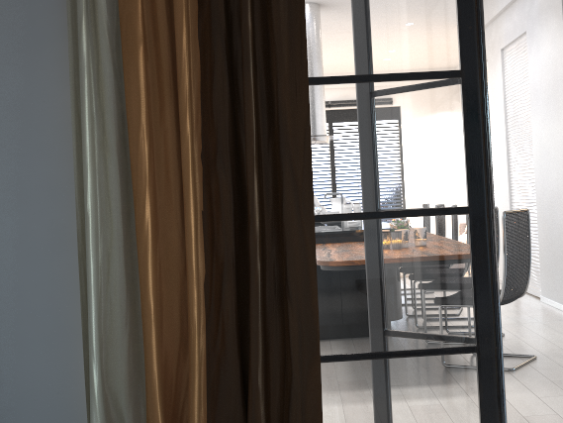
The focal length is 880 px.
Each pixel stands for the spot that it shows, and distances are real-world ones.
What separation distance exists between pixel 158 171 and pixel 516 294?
3494 mm

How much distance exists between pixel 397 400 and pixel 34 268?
139 centimetres

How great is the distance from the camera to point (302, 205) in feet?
9.44

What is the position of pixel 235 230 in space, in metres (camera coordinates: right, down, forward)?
(-0.15, 0.06, 2.96)

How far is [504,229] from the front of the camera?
5.50m

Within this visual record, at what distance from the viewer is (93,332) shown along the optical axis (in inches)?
116

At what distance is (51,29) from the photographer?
307 centimetres

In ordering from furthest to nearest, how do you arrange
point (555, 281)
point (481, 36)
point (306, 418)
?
point (555, 281) → point (481, 36) → point (306, 418)

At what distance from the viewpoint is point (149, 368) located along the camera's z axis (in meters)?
2.92

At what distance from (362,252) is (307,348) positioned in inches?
22.0

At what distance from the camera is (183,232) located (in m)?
2.99

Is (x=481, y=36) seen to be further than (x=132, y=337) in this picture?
Yes

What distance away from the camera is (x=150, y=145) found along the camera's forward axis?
2980 mm

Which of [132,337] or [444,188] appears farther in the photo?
[444,188]

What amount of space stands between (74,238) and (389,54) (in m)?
1.32

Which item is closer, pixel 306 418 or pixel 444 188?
pixel 306 418

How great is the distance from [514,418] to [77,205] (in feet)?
8.42

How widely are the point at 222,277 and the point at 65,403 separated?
2.32 feet

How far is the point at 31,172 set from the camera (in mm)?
3077

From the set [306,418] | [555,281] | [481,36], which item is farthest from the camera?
[555,281]

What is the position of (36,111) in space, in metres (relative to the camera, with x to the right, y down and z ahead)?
(-0.84, -0.35, 3.07)

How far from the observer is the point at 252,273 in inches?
114

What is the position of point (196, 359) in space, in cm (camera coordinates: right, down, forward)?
(-28, 48, 291)
